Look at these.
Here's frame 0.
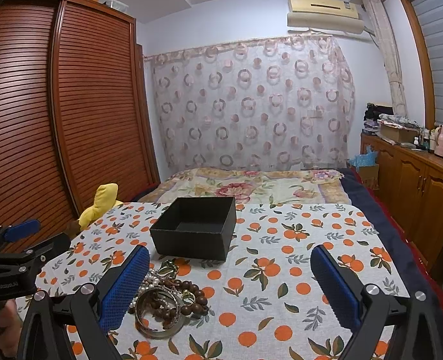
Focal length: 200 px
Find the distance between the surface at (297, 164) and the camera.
2.15m
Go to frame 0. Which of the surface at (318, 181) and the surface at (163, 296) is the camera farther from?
the surface at (318, 181)
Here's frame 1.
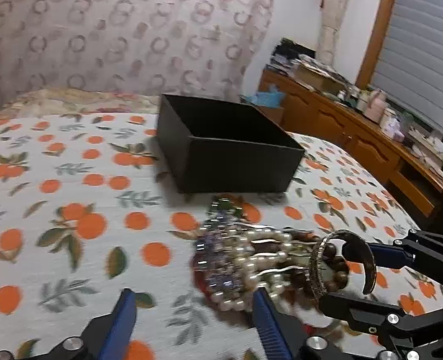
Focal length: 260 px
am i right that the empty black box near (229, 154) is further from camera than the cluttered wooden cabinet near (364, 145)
no
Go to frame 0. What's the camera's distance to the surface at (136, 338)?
0.17m
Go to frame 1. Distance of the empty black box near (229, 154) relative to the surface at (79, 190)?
0.14m
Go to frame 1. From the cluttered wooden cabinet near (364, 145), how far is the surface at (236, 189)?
1.44m
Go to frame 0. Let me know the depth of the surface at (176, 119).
2.28m
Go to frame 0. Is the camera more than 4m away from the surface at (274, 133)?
no
